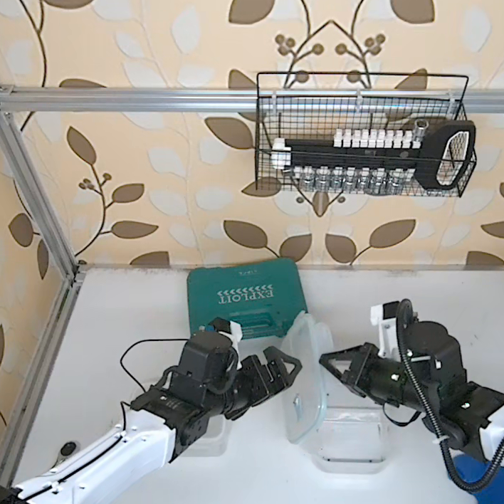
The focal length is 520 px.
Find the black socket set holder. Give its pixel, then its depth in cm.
(357, 162), 86.6 cm
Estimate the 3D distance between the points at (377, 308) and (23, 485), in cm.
51.7
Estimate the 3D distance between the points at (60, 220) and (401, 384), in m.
0.863
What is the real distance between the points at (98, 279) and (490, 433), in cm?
94.3
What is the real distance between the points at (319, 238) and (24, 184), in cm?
63.1
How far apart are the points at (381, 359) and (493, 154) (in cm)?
55.9
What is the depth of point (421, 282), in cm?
121.1
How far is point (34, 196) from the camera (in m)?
1.094
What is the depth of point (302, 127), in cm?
96.0
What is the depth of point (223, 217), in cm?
115.5
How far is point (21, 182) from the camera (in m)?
1.055
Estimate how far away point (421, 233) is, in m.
1.195
